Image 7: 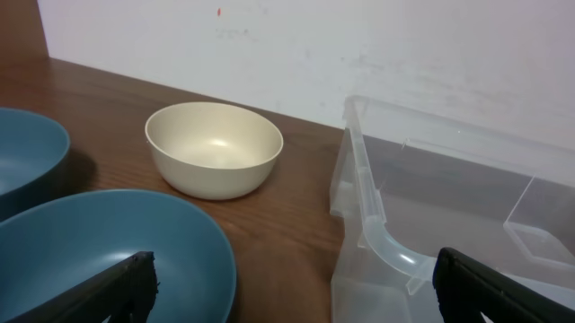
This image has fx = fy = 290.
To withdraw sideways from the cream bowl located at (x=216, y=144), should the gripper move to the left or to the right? right
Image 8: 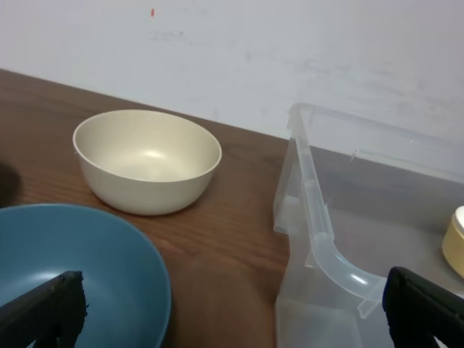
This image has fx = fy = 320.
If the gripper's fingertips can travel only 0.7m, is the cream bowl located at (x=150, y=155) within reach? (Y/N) Y
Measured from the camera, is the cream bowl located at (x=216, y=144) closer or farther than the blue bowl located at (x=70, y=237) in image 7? farther
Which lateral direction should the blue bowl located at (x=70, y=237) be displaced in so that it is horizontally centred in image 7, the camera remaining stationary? right
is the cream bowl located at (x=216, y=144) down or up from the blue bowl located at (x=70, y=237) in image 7 up
